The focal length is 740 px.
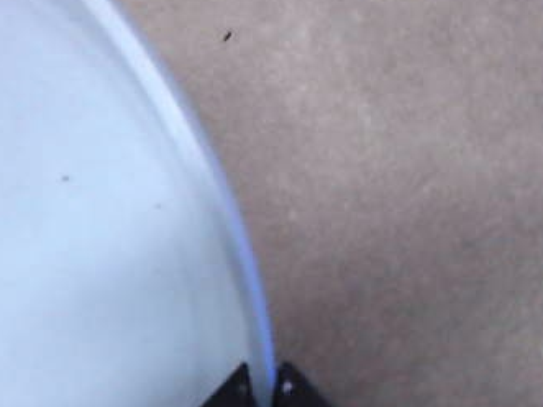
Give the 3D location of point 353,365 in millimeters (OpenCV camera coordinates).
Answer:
(33, 65, 296)

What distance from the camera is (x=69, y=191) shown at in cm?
14.6

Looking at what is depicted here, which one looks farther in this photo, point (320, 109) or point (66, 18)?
point (320, 109)

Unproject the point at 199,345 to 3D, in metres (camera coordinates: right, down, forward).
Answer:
(-0.014, 0.028, 0.144)

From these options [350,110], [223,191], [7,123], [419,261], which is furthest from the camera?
[350,110]

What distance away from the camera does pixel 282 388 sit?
117 mm

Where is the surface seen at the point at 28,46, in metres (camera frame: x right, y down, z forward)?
(-0.044, -0.028, 0.137)

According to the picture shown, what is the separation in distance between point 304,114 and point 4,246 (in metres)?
0.184

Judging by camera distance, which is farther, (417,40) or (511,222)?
(417,40)

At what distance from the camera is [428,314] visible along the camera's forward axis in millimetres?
280

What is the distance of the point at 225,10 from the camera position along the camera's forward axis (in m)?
0.349

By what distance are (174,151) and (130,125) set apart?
11mm

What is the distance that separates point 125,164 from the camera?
5.46 inches

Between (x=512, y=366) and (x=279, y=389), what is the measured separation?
0.168m

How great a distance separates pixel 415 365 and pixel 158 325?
159mm

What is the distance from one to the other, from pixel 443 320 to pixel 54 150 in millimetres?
178

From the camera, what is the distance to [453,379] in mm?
272

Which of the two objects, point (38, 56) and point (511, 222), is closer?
point (38, 56)

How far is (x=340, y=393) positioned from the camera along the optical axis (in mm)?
298

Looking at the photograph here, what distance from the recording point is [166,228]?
140 millimetres

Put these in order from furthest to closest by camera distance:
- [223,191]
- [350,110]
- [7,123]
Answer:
[350,110] > [7,123] > [223,191]

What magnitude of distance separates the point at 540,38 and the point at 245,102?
129 millimetres

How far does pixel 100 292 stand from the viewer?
5.93 inches
